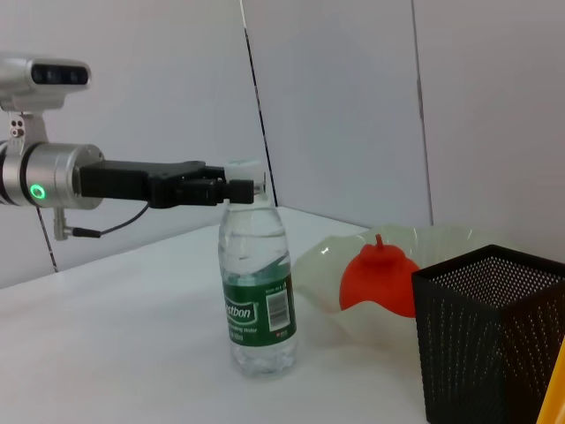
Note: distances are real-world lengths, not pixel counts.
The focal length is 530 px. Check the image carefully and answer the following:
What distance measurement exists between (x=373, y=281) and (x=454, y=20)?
0.291m

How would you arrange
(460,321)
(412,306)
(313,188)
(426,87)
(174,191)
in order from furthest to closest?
(313,188)
(426,87)
(412,306)
(174,191)
(460,321)

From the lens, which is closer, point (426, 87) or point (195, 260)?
point (426, 87)

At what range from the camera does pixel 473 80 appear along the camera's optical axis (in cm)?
56.7

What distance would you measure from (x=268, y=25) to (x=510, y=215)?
50.4cm

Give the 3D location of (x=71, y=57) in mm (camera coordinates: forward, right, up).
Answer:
(814, -326, 235)

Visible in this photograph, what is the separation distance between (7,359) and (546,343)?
52.8 centimetres

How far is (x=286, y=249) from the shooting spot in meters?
0.447

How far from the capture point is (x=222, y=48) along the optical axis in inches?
36.37

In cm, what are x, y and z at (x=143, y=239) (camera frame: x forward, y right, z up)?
(92.1, -24.9, -4.5)

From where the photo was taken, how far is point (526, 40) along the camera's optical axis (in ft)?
1.652

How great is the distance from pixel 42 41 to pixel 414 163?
1.853ft

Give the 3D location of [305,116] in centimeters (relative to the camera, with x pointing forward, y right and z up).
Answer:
(85.7, 2.8, 15.6)

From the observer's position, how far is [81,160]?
1.455 feet

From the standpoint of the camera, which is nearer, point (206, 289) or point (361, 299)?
point (361, 299)

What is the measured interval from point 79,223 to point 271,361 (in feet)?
1.761

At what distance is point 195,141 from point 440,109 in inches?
18.14

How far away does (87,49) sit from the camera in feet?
2.700

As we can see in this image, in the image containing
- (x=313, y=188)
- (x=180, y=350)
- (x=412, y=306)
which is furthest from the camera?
(x=313, y=188)

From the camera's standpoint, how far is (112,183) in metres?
0.431

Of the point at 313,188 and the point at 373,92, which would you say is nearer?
the point at 373,92

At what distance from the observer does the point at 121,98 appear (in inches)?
33.86

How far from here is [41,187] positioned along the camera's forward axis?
17.38 inches
